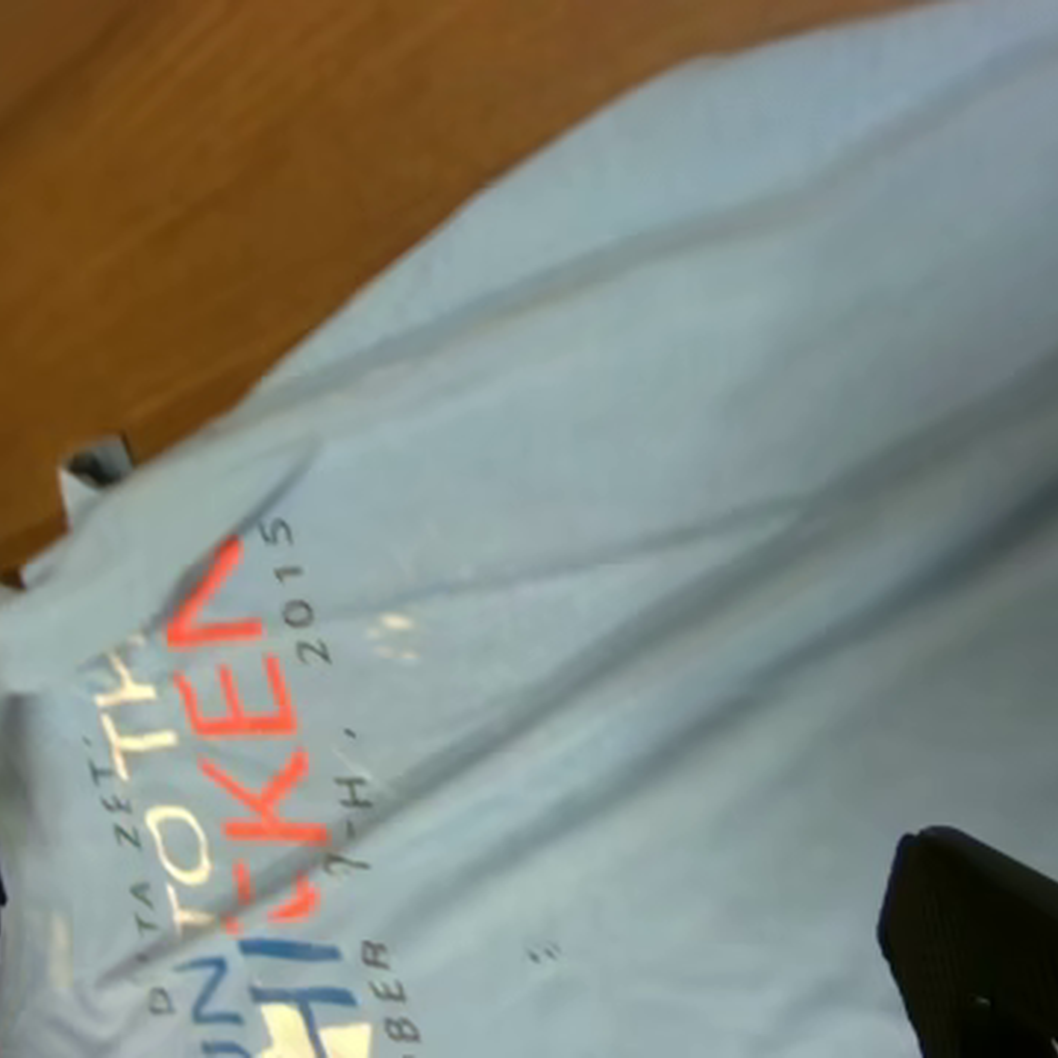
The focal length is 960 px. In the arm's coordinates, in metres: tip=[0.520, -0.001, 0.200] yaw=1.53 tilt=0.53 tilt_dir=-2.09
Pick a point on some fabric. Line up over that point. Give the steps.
Fabric: pixel (792, 518)
Going straight down, the gripper lands at: (778, 528)
Gap right in the image ≈ 0.004 m
Gap up in the image ≈ 0.003 m
Image right, in the arm's axes = (cos(yaw), sin(yaw)) = (cos(1.53), sin(1.53)) = (0.041, 0.999)
Image up, in the arm's axes = (-sin(yaw), cos(yaw)) = (-0.999, 0.041)
Move = gap right * image right + gap up * image up = 0.004 * (0.041, 0.999) + 0.003 * (-0.999, 0.041) = (-0.003, 0.004) m
New position = tip + move = (0.520, -0.001) + (-0.003, 0.004) = (0.517, 0.003) m
Distance to move = sqrt((-0.003)^2 + 0.004^2) = 0.005 m
Lined up before the move (within 0.02 m)? 0.005 < 0.02, so yes
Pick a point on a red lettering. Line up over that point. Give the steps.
Red lettering: pixel (192, 633)
Going straight down, the gripper lands at: (778, 528)
Gap right in the image ≈ -0.227 m
Gap up in the image ≈ -0.066 m
Image right, in the arm's axes = (cos(yaw), sin(yaw)) = (cos(1.53), sin(1.53)) = (0.041, 0.999)
Image up, in the arm's axes = (-sin(yaw), cos(yaw)) = (-0.999, 0.041)
Move = gap right * image right + gap up * image up = -0.227 * (0.041, 0.999) + (-0.066) * (-0.999, 0.041) = (0.057, -0.229) m
New position = tip + move = (0.520, -0.001) + (0.057, -0.229) = (0.577, -0.230) m
Distance to move = sqrt(0.057^2 + (-0.229)^2) = 0.236 m
Lined up before the move (within 0.02 m)? 0.236 >= 0.02, so no
